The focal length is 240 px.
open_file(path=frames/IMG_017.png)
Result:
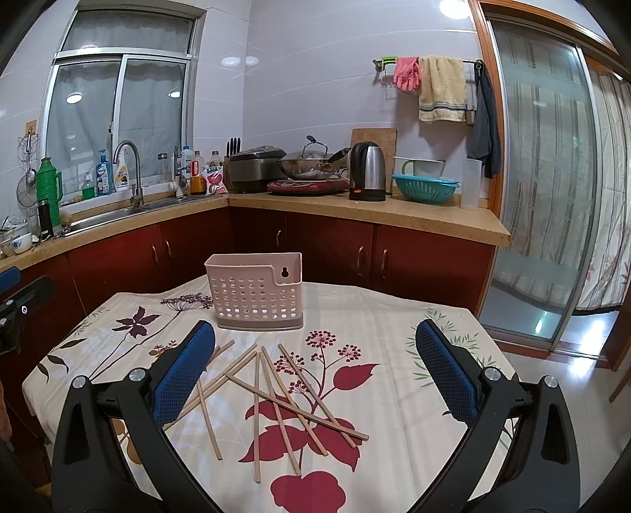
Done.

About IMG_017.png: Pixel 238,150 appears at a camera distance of 136.0 cm.
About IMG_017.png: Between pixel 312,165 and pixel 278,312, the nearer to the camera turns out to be pixel 278,312.
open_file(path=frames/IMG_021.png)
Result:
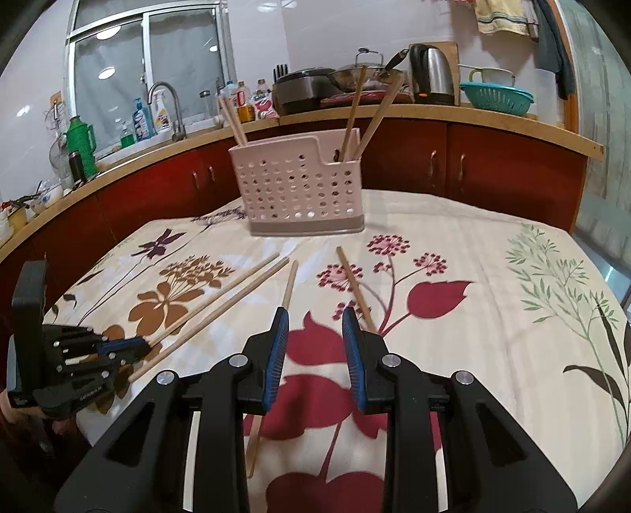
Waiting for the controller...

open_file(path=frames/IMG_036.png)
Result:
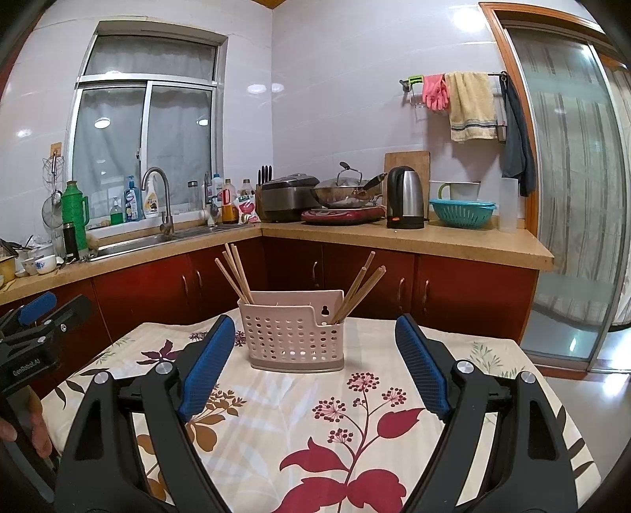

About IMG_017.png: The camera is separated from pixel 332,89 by 121.2 cm.
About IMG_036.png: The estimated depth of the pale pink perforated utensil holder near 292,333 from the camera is 40.6 cm.
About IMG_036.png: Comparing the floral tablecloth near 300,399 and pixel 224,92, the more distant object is pixel 224,92.
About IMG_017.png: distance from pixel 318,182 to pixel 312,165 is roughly 9.1 cm
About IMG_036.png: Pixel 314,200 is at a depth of 125.6 cm.
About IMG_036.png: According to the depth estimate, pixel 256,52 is 147.5 cm from the camera.
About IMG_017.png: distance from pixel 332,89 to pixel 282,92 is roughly 39.5 cm
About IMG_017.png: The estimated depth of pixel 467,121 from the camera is 83.3 cm.
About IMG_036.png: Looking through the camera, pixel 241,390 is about 37.4 cm away.
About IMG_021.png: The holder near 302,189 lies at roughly 33.0 cm from the camera.
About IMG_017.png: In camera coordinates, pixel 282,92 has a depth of 139.9 cm.
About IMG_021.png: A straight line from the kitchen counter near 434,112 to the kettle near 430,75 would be 22.3 cm long.
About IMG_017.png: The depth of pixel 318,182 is 102.7 cm.
